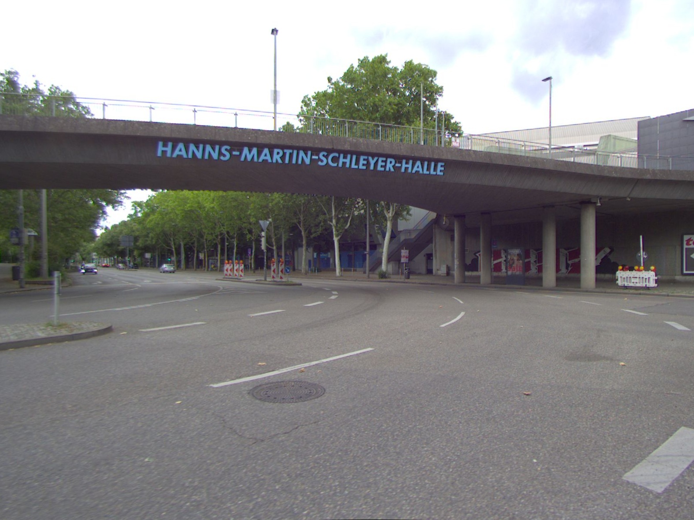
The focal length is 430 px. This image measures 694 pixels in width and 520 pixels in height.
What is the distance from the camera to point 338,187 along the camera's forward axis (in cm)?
2451

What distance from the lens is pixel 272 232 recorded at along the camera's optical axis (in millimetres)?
59210

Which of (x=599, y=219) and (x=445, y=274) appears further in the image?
(x=445, y=274)

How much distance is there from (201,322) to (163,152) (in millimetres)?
10464

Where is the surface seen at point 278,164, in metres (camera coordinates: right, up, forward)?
(-2.99, 4.05, 19.16)

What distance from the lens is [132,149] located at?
17.4 m

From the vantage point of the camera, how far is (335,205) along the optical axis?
55.5 m

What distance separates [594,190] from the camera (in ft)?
77.5

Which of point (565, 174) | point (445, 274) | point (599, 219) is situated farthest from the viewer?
point (445, 274)

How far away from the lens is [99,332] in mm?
8332

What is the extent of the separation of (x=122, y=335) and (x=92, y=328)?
0.69 m

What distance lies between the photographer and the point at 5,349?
7008 mm

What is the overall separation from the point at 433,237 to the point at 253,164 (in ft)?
103

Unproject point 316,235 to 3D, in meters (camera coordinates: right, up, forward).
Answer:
(-4.28, 3.44, 61.61)

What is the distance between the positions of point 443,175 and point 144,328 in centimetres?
1599

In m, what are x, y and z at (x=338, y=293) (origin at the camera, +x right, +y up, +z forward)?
(-0.33, -1.36, 18.18)

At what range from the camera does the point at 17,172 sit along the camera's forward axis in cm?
1919

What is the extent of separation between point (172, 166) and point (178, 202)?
5950cm

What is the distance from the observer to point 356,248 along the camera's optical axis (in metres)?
67.5

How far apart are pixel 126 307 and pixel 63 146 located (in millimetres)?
7796

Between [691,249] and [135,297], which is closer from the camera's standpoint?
[135,297]

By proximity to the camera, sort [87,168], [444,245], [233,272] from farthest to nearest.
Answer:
[444,245] > [233,272] > [87,168]
